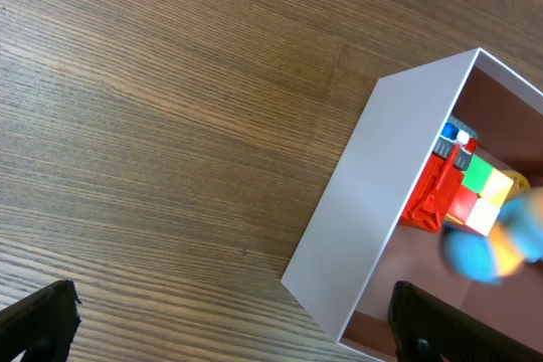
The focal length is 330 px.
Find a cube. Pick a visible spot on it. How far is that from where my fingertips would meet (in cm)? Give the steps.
Where the fingertips would meet: at (231, 297), depth ≈ 9.5 cm
Cube: at (479, 171), depth ≈ 24.1 cm
Forward = object depth - fingertip depth = 24.1 - 9.5 = 14.6 cm
Right of the fingertips ≈ 18.3 cm
Down from the fingertips ≈ -4.2 cm
Total distance = sqrt(forward^2 + right^2 + down^2) = sqrt(14.6^2 + 18.3^2 + (-4.2)^2) = 23.8 cm
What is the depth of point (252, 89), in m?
0.25
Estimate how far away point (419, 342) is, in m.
0.08
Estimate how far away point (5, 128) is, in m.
0.22
